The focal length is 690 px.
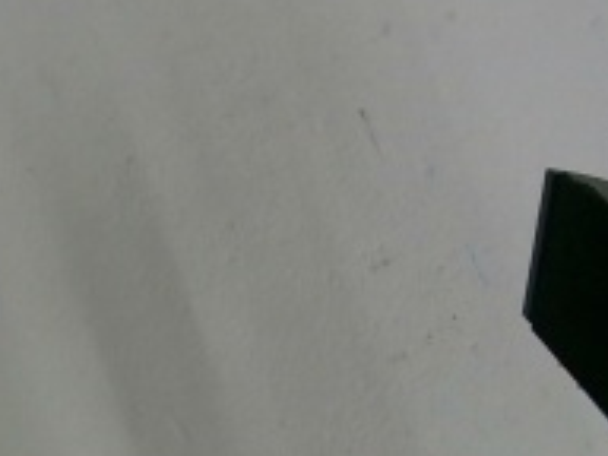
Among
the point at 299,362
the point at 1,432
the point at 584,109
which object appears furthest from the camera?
the point at 584,109

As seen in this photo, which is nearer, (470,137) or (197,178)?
(197,178)

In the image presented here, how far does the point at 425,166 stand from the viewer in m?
0.22

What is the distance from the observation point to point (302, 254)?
0.20 meters

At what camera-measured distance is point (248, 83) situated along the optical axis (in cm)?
19.9

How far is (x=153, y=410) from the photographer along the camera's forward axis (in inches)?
7.56

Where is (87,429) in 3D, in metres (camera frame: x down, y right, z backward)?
(0.055, -0.060, -0.187)

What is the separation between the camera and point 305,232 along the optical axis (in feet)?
0.67

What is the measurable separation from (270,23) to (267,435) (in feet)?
0.39

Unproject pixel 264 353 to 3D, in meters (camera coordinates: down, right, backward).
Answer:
(0.035, -0.012, -0.201)

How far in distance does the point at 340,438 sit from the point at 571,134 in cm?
11.8

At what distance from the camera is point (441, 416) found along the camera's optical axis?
8.56 inches

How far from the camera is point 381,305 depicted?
0.21 metres

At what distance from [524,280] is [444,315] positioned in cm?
2.8

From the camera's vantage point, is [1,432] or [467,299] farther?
[467,299]

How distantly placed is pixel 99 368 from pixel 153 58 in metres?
0.09

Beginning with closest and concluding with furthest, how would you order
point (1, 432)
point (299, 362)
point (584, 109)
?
point (1, 432) → point (299, 362) → point (584, 109)

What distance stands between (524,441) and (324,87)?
0.12 meters

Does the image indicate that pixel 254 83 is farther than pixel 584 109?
No

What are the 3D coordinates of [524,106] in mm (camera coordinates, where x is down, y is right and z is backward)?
(-38, 67, -225)

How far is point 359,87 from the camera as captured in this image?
209 millimetres

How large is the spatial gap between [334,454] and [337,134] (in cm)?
9.2

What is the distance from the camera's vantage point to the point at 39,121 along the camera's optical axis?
18.1 centimetres
